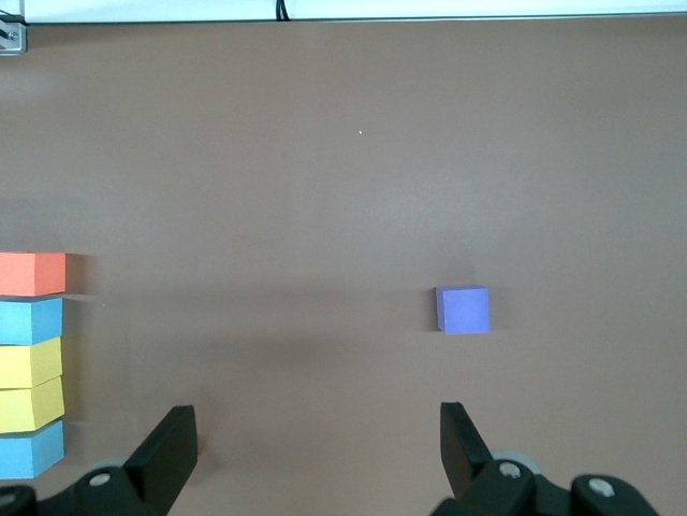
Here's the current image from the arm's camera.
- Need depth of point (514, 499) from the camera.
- 9.3 cm
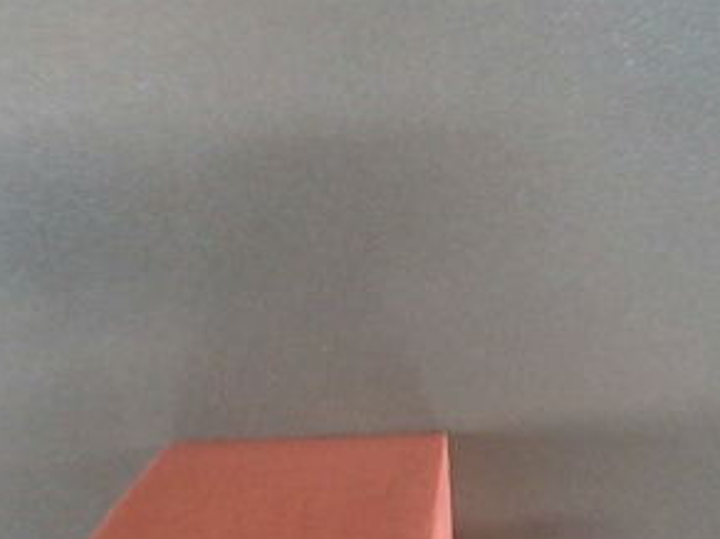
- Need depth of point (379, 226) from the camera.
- 18.8 cm
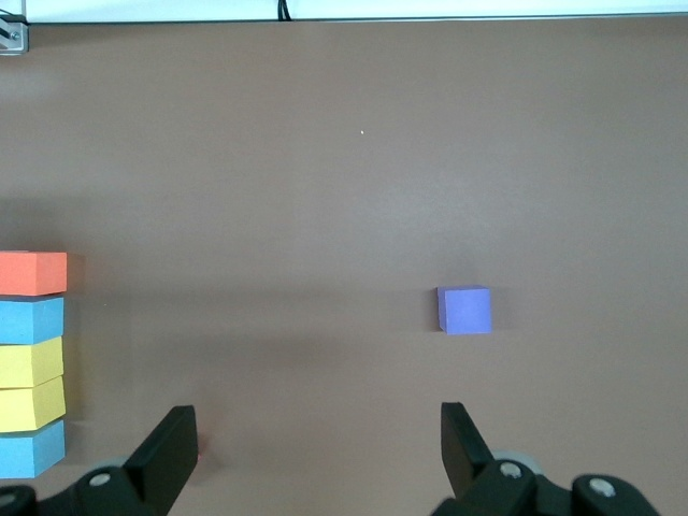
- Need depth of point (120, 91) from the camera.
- 62.0 cm
